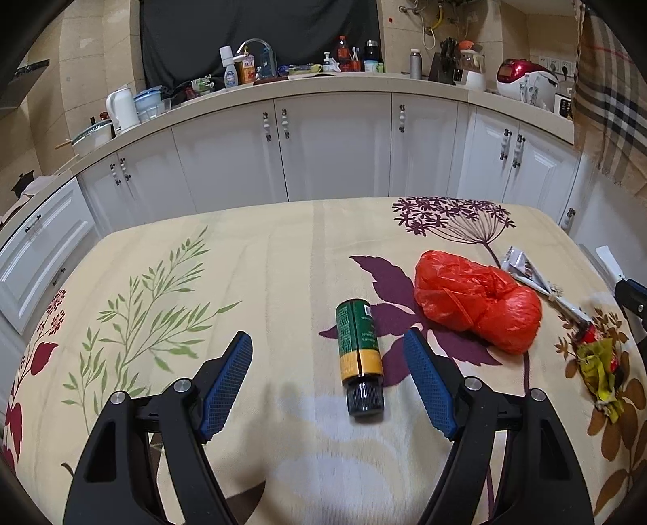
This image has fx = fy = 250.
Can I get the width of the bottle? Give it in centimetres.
2.3 centimeters
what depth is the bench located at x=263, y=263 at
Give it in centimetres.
22.0 centimeters
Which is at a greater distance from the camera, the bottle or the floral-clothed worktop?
the floral-clothed worktop
